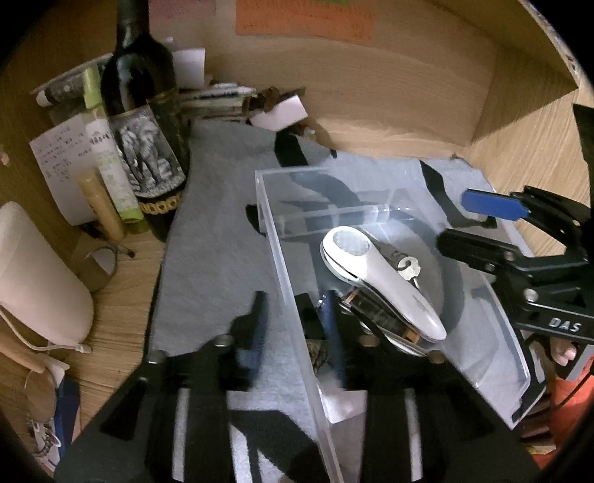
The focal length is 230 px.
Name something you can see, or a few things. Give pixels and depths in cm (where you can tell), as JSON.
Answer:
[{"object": "clear plastic box", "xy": [276, 238]}, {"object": "grey mat", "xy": [215, 242], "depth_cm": 23.5}, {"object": "white cylinder", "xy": [33, 275]}, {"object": "small white box", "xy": [286, 112], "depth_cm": 26.8}, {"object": "dark wine bottle", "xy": [145, 112], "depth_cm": 12.8}]

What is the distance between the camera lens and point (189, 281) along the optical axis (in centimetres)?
20.3

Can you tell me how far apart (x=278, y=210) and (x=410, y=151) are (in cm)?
35.8

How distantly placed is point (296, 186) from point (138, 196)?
0.161 meters

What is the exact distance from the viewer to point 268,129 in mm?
250

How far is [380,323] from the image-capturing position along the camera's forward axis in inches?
6.92

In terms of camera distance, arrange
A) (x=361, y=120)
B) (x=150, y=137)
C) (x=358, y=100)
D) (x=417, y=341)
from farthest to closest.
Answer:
(x=361, y=120), (x=358, y=100), (x=417, y=341), (x=150, y=137)

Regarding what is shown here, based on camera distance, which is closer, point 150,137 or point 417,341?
point 150,137

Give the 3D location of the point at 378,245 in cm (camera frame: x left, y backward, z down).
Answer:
(-9.5, -25.1, 0.7)

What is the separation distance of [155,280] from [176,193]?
96mm

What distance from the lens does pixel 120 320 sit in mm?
173

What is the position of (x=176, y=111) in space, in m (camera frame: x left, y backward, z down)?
(0.104, -0.155, -0.111)

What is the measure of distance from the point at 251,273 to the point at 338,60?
33.8cm

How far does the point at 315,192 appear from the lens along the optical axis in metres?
0.233

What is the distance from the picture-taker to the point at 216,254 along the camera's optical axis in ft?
0.740

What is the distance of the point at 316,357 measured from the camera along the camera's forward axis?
0.479 ft

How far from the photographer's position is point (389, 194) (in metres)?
0.316

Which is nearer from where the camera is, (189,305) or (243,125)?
(189,305)
